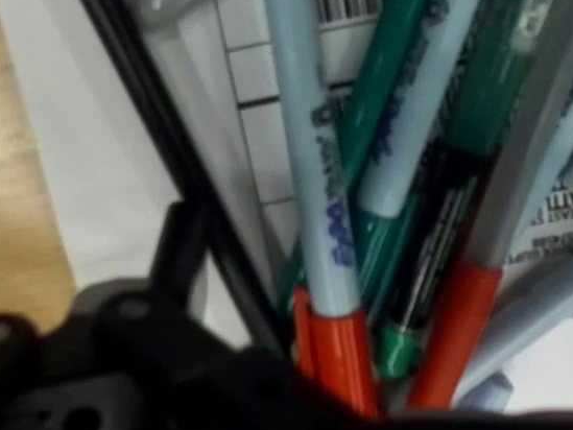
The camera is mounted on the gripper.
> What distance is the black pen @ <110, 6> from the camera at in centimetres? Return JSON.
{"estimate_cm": 14.4}
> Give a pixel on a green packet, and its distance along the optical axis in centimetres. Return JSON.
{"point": null, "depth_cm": null}
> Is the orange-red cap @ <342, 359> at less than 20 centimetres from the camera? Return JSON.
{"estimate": true}
